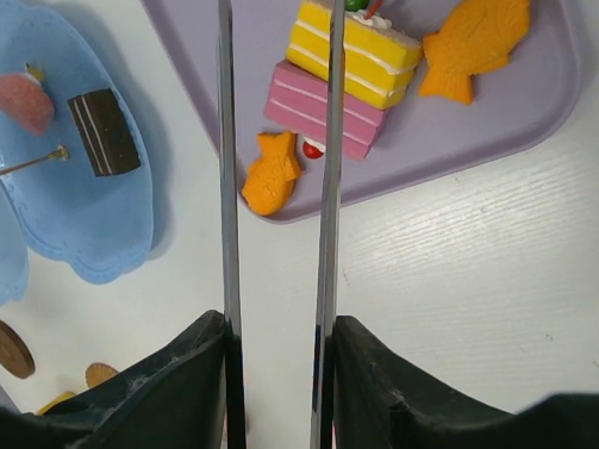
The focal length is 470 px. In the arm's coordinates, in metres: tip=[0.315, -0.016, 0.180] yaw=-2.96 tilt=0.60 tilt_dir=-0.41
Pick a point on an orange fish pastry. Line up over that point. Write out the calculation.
Orange fish pastry: pixel (482, 30)
Where the gripper would land: (423, 163)
Offset right in the image ≈ 0.022 m
Offset up in the image ≈ 0.073 m
Image right, in the arm's axes = (cos(yaw), sin(yaw)) = (cos(-2.96), sin(-2.96)) = (-0.984, -0.181)
Image up, in the arm's axes = (-sin(yaw), cos(yaw)) = (0.181, -0.984)
Move = offset right × image right + offset up × image up = 0.022 × (-0.984, -0.181) + 0.073 × (0.181, -0.984) = (-0.008, -0.076) m
New position = tip + move = (0.315, -0.016) + (-0.008, -0.076) = (0.307, -0.092) m
Distance to move = √((-0.008)² + (-0.076)²) = 0.076 m
Lined up before moving (within 0.02 m)? 0.076 ≥ 0.02, so no
